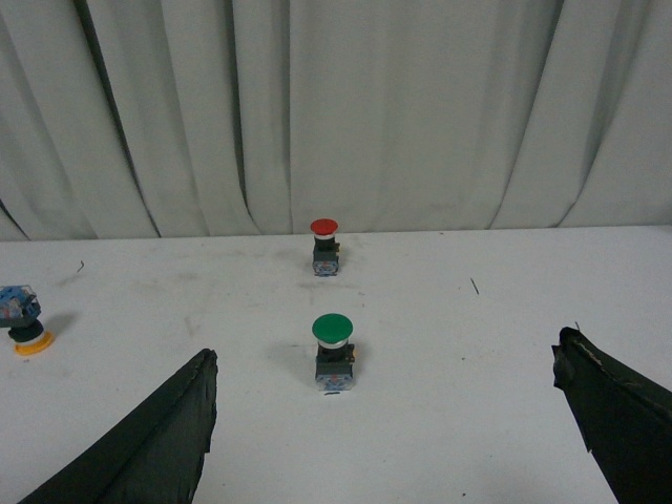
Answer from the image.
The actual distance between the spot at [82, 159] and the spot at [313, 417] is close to 20 in.
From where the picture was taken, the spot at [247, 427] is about 15 in away.
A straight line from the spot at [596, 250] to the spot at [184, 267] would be 25 in long.
